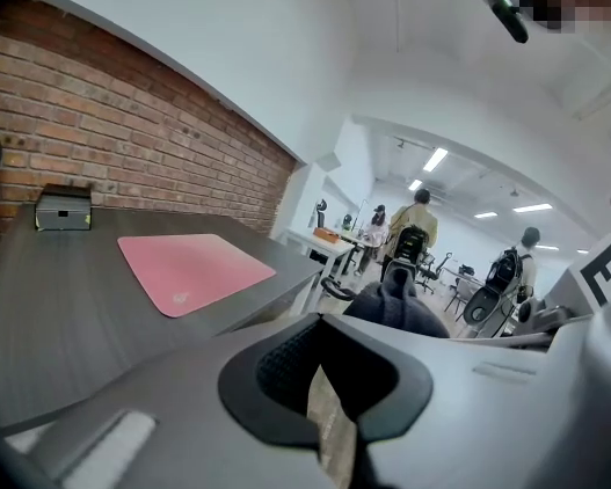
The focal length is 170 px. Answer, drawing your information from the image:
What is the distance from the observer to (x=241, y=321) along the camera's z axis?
0.397 meters

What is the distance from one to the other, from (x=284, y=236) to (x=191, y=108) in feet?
4.097

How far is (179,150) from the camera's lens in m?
0.736

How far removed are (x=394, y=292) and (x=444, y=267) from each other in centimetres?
578.6

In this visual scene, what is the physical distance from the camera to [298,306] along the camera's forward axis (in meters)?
1.037

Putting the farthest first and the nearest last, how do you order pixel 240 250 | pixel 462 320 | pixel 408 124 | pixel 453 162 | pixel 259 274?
pixel 453 162 > pixel 462 320 > pixel 408 124 > pixel 240 250 > pixel 259 274

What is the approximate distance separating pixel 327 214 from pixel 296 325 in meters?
3.192

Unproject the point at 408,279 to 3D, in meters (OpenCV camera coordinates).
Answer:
(0.082, 0.029, 0.125)

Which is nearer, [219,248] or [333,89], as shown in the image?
[219,248]

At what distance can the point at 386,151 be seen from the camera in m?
3.738

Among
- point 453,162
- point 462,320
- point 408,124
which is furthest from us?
point 453,162

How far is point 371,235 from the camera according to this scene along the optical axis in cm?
328.3

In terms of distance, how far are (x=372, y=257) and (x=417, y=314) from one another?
3.842m

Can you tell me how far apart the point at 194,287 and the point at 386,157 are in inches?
196.12

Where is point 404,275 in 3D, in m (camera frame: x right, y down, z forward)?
(0.080, 0.026, 0.130)

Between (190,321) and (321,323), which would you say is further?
(190,321)

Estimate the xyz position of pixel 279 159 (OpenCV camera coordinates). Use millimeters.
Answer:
(-240, -770, 1475)

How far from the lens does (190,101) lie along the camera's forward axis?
641 millimetres

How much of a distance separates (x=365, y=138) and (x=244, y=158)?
291.2 centimetres

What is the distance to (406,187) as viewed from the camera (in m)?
4.530

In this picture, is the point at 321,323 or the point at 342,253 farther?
the point at 342,253

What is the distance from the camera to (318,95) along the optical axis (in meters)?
1.245

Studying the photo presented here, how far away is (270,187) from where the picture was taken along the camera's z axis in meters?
1.544
